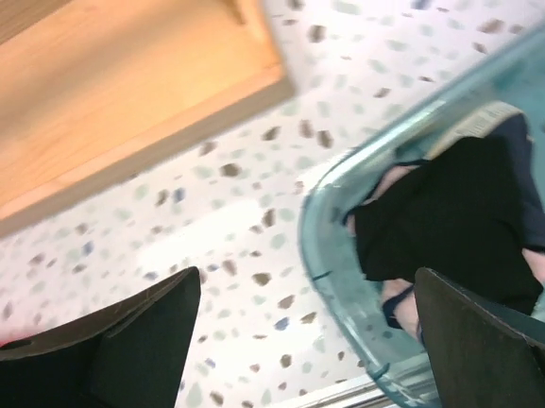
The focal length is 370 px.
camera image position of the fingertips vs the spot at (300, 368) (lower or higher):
higher
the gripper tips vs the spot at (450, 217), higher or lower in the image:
lower
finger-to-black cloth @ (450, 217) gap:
19.0 centimeters
